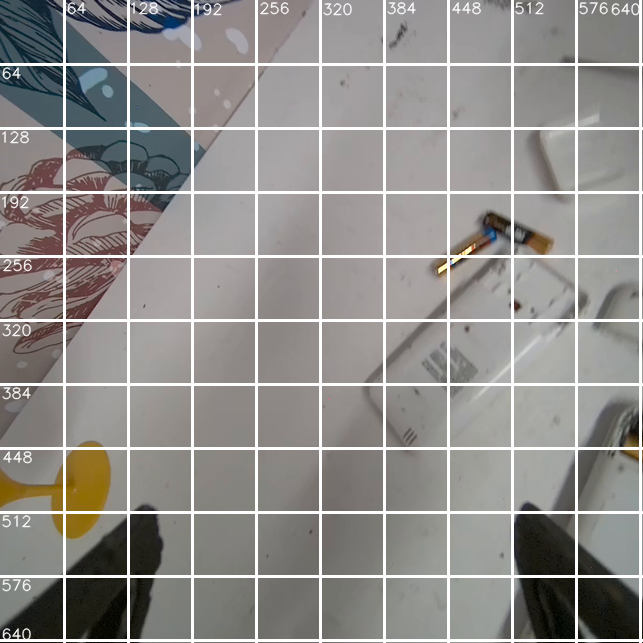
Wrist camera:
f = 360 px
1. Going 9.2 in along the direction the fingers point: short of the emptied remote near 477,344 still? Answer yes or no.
no
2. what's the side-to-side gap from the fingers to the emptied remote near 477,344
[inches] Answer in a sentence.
It's 3.3 in right.
